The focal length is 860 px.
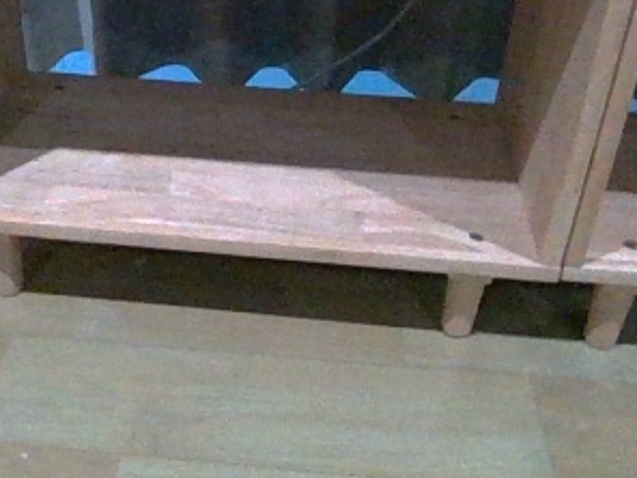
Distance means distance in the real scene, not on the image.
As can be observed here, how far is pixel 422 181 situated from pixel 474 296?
0.397ft

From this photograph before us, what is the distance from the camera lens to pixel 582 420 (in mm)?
808

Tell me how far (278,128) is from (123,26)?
10.14 inches

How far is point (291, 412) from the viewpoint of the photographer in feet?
2.601

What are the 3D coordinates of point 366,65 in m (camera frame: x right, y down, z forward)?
(0.058, -0.212, 1.042)

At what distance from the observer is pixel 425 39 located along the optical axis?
1024mm

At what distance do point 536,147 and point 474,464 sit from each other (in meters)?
0.284

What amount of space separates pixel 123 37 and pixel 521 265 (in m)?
0.559

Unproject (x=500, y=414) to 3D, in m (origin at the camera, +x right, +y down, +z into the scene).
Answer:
(0.163, 0.156, 0.808)

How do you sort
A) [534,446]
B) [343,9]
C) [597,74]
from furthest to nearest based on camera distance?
[343,9]
[534,446]
[597,74]

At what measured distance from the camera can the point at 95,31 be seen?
1.018 metres

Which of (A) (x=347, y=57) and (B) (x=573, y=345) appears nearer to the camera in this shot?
(B) (x=573, y=345)

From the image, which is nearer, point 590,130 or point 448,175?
point 590,130

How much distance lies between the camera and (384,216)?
32.27 inches

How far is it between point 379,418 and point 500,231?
0.203 m

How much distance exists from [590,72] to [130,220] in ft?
1.368

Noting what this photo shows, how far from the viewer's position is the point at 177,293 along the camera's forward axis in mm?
907

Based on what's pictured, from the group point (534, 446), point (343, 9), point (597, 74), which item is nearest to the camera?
point (597, 74)

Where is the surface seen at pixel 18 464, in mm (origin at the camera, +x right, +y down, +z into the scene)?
(-252, 188, 722)

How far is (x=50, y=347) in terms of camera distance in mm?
832

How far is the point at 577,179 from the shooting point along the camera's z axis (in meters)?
0.721

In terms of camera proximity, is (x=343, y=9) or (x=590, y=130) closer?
(x=590, y=130)

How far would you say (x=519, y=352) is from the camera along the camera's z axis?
87.0cm
